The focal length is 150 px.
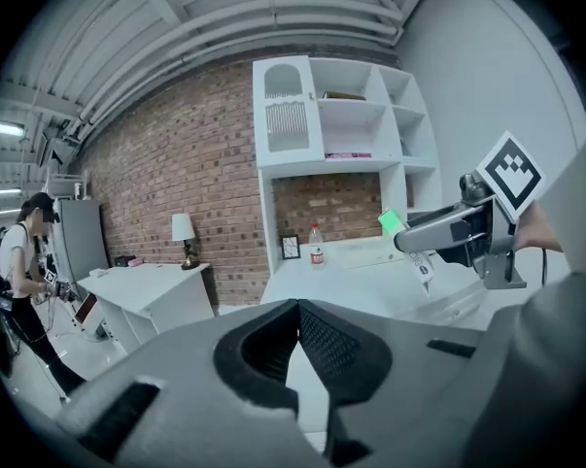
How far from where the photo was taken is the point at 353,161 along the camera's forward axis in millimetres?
619

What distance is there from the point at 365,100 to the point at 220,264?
4.572 ft

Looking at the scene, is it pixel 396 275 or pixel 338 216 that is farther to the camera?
pixel 338 216

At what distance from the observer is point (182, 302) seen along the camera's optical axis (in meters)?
0.694

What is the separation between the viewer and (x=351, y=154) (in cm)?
61.2

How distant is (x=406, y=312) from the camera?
0.333 meters

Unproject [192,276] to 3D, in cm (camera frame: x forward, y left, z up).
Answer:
(82.7, 64.3, -27.6)

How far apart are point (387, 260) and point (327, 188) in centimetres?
56.4

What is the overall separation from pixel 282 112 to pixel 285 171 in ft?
0.958

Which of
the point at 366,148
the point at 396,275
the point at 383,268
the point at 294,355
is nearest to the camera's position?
the point at 294,355

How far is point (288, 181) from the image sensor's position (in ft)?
2.998

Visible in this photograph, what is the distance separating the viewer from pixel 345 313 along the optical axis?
0.086m

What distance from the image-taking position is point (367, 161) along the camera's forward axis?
0.618m

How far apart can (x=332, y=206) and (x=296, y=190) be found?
259 millimetres

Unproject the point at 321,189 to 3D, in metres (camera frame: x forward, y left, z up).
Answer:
(0.922, -0.184, 0.290)

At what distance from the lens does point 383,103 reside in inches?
21.28

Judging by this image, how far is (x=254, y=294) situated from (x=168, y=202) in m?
0.995

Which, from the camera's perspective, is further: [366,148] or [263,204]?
[366,148]

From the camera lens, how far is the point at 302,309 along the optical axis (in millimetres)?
100

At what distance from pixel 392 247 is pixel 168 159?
1.662 m

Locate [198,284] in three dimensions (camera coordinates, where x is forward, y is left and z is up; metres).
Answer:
(0.875, 0.637, -0.342)

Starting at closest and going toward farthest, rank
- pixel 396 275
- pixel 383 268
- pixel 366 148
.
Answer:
pixel 396 275 < pixel 383 268 < pixel 366 148

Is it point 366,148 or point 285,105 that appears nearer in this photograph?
point 285,105
